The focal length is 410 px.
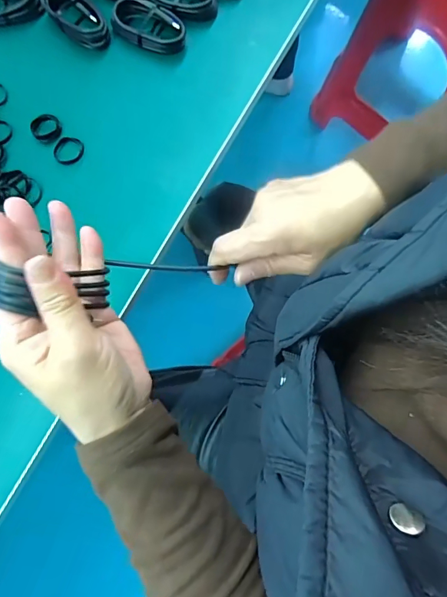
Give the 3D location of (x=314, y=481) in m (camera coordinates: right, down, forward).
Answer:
(0.027, 0.053, 0.118)

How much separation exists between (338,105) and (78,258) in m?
1.02

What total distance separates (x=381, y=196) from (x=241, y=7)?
0.28 m

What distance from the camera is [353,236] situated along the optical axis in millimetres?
278

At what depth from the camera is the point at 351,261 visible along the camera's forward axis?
0.776 feet

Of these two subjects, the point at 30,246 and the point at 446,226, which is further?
the point at 30,246

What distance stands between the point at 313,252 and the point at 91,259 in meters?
0.15

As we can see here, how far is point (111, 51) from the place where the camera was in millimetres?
413

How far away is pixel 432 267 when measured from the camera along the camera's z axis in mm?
172

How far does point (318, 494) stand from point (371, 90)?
1.33 meters

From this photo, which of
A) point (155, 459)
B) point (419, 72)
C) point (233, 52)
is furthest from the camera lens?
point (419, 72)

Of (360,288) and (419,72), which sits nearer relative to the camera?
(360,288)

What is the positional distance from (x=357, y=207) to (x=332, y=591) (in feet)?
0.75

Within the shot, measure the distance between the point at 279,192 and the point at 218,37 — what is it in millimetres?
222

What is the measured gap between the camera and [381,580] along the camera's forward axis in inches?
3.81

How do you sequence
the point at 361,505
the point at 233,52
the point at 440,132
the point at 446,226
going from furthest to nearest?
the point at 233,52 > the point at 440,132 > the point at 446,226 > the point at 361,505

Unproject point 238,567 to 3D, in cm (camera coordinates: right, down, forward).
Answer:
(1.0, 17.4, 26.3)

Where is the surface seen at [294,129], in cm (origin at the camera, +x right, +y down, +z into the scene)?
(20.4, -48.7, 118.7)

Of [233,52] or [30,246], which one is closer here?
[30,246]

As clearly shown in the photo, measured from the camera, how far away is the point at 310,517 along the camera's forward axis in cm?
11.0

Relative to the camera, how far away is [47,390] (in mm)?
226

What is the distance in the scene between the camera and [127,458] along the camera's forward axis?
0.24 metres

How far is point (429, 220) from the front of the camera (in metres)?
0.18
